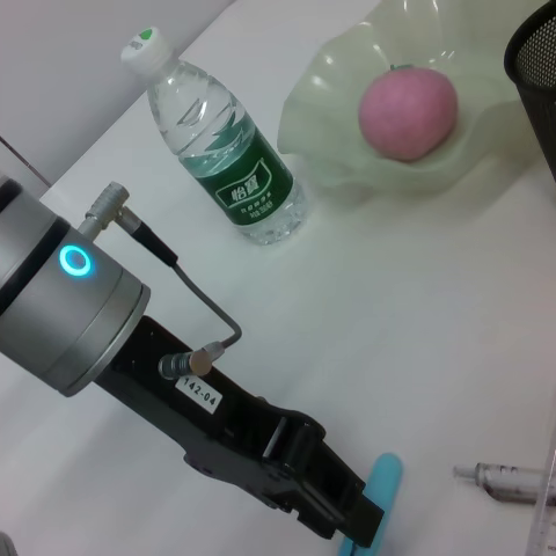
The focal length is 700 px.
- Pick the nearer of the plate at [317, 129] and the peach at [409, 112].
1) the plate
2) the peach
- 2) the peach
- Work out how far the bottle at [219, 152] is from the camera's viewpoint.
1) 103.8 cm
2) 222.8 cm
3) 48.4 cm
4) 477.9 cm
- 3) 48.4 cm
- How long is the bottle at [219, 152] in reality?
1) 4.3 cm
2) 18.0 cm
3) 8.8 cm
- 2) 18.0 cm
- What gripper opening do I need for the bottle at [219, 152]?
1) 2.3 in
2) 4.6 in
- 1) 2.3 in
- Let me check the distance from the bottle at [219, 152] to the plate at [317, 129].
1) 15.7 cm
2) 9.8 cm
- 2) 9.8 cm
